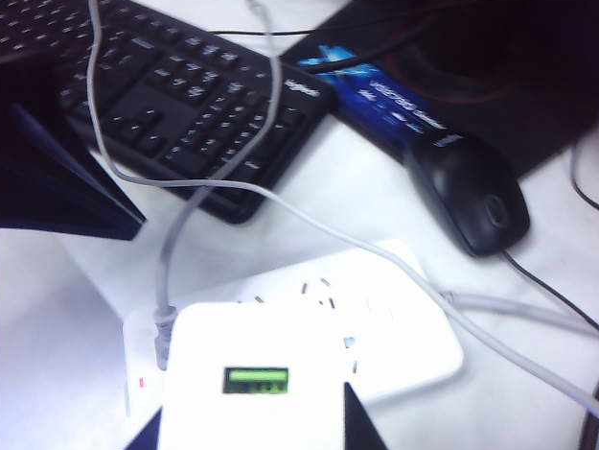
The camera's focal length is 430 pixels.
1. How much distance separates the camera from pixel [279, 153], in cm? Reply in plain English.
The distance from the camera to pixel [279, 153] is 34.7 centimeters.
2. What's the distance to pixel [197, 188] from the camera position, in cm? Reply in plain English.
In this image, the depth of pixel [197, 188] is roughly 33.6 centimeters.
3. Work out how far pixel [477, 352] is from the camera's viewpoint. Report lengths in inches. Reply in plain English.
Pixel [477, 352] sits 11.0 inches from the camera.
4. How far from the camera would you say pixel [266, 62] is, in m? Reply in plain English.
The estimated depth of pixel [266, 62] from the camera is 0.398 meters.
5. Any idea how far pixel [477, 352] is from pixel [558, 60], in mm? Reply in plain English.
Straight-line distance, pixel [477, 352] to pixel [558, 60]: 295 millimeters.
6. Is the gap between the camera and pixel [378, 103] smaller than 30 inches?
Yep
